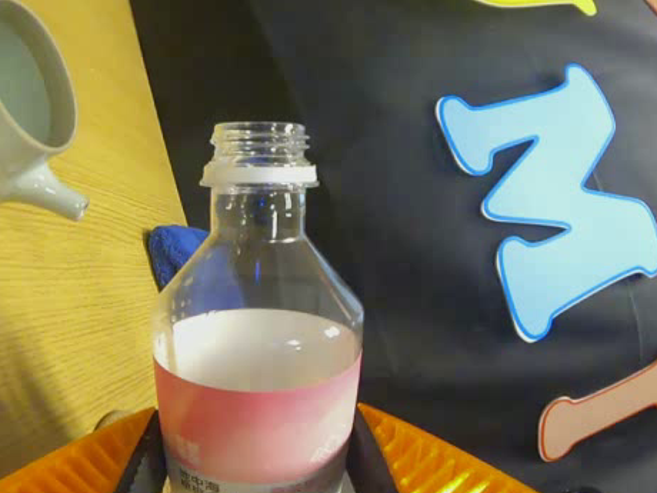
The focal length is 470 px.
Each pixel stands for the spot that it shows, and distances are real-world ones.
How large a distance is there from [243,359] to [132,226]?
0.311 metres

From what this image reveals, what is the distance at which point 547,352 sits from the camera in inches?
21.25

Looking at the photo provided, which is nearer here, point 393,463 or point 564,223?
point 393,463

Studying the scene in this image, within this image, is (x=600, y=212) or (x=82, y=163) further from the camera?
(x=600, y=212)

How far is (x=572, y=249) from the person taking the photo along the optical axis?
0.540 metres

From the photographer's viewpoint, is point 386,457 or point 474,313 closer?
point 386,457

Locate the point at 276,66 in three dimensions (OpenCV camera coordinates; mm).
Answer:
(-60, -256, 532)

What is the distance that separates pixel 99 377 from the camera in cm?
22.8

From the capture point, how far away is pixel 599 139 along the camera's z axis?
0.546 meters

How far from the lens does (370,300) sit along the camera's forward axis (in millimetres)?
529

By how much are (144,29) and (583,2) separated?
695mm

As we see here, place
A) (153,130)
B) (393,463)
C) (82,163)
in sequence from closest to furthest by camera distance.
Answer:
(393,463), (82,163), (153,130)

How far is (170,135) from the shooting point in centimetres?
53.3

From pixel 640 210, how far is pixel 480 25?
0.373 m

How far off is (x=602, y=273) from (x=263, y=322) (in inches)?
23.34

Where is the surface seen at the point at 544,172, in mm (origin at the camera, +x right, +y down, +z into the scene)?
(283, -102, 538)

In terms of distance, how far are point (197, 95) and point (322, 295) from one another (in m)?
0.510

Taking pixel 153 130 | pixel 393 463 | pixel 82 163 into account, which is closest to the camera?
pixel 393 463

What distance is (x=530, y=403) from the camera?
541 millimetres

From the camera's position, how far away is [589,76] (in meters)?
0.550

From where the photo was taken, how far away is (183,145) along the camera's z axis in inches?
20.93

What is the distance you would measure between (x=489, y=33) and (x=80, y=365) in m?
0.632

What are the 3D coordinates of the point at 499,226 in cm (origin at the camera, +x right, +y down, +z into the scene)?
(21.1, -2.5, 53.5)
